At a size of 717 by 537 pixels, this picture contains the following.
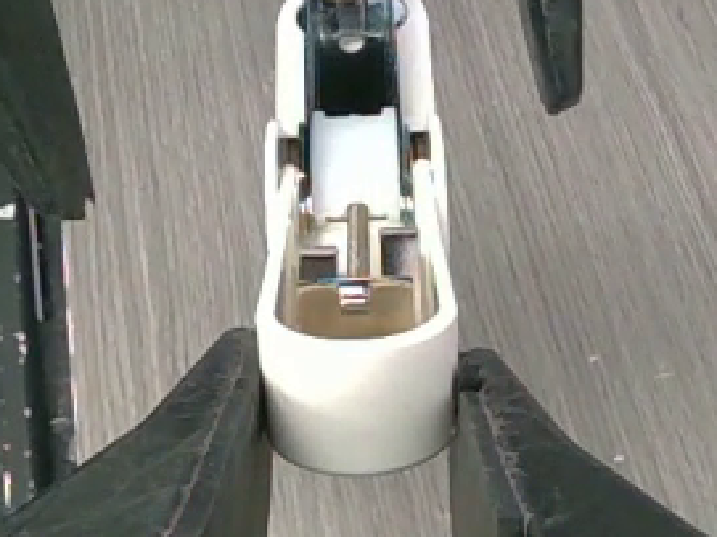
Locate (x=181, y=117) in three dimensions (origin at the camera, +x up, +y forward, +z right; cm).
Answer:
(5.8, 44.2, -6.8)

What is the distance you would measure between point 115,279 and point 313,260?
269 millimetres

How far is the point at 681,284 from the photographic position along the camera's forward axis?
1.276 feet

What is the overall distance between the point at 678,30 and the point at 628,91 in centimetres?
3.5

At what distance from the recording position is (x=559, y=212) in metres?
0.41

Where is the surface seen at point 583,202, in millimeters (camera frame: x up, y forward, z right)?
(24, 407, 81)

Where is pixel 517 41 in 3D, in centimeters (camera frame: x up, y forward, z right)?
(8.9, 44.3, 6.2)

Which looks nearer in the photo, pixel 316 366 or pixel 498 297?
pixel 316 366

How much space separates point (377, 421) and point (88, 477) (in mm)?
36

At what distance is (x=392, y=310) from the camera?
133mm

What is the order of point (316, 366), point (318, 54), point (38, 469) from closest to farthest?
point (316, 366) → point (318, 54) → point (38, 469)

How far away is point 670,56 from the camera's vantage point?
432 mm

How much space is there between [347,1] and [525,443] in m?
0.11

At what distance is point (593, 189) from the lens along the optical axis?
410 millimetres

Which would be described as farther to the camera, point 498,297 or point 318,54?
point 498,297

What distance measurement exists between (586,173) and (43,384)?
0.20 metres

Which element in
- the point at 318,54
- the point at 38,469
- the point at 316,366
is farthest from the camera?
the point at 38,469

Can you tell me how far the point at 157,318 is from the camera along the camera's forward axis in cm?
40.4

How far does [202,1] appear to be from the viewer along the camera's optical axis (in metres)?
0.47

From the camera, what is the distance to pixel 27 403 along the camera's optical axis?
1.293ft

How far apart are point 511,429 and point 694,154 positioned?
0.33 meters

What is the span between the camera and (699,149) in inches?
16.21
